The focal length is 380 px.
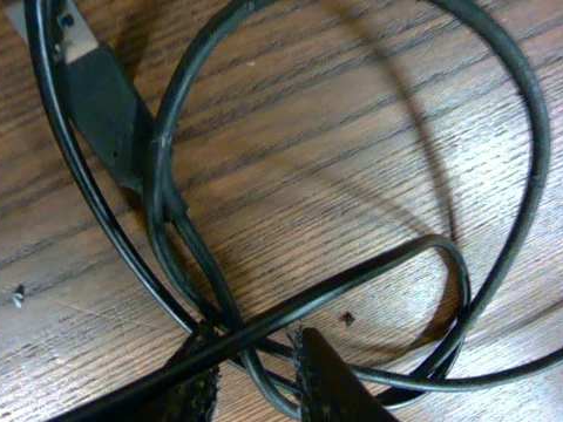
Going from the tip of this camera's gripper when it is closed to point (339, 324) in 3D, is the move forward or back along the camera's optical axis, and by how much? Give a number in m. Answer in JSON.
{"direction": "forward", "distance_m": 0.023}

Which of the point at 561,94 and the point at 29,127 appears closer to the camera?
the point at 29,127

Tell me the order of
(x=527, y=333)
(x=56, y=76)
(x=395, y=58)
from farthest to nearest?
(x=527, y=333) > (x=395, y=58) > (x=56, y=76)

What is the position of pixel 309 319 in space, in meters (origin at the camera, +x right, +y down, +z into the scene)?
(0.008, 0.032, 0.114)

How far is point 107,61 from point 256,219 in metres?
0.05

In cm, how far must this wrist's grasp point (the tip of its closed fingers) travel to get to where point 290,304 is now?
1.3

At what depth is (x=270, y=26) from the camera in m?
0.09

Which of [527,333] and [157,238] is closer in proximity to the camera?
[157,238]

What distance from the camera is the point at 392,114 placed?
0.10 metres

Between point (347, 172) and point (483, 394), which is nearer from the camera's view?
point (347, 172)

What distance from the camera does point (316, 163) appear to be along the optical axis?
99mm

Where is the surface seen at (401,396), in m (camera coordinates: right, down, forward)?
(0.041, 0.064, 0.132)

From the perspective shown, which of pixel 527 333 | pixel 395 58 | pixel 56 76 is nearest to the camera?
pixel 56 76

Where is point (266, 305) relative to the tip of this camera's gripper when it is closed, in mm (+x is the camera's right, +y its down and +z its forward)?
(1, -7, 14)

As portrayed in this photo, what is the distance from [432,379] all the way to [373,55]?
103 millimetres

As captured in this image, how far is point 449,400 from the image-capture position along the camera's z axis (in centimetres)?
14.3

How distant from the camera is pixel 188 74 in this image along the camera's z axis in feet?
0.26

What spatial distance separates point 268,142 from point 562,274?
0.386ft

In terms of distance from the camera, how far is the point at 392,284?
0.388 feet

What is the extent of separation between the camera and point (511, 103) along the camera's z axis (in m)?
0.11

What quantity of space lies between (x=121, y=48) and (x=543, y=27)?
10.8 centimetres

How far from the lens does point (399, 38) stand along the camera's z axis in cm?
9.4

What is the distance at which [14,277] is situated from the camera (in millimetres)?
88

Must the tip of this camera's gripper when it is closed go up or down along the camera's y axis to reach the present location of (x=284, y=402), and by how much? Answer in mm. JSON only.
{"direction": "down", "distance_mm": 23}

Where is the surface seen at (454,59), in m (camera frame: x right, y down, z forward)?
(0.045, -0.039, 0.100)

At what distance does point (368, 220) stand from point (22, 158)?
0.285 feet
